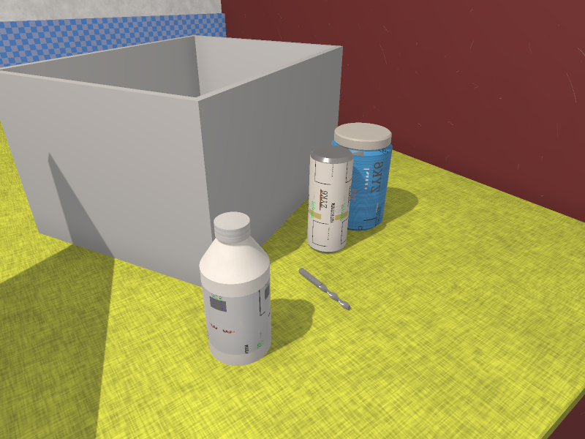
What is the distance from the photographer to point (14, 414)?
0.35 m

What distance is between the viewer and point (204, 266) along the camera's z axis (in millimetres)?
357

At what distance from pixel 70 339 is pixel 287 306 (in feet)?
0.73

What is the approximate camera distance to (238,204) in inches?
19.04

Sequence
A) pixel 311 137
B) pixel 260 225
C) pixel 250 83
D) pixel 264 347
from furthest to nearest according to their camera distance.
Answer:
pixel 311 137
pixel 260 225
pixel 250 83
pixel 264 347

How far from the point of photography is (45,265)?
1.723 ft

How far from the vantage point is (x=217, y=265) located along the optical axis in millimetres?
348

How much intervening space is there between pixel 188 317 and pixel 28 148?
293 millimetres

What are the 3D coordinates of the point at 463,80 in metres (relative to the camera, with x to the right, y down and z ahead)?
(0.300, -0.242, 0.732)

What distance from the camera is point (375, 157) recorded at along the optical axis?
546mm

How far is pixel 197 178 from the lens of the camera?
0.42 m

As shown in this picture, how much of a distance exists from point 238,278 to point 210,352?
10.7 centimetres

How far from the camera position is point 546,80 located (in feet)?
2.06

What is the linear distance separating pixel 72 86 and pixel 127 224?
160 mm

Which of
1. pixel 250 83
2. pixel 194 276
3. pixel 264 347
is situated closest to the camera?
pixel 264 347

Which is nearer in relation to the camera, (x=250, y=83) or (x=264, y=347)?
(x=264, y=347)

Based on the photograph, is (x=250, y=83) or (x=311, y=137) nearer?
(x=250, y=83)

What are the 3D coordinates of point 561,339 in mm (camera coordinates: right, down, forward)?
(274, 123, 427)

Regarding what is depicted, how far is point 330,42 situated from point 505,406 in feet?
2.73

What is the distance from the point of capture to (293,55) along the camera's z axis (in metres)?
0.72

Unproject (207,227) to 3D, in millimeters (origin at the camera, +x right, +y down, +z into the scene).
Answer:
(-90, 9, 443)

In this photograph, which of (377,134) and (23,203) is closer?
(377,134)

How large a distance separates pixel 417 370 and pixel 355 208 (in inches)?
9.80
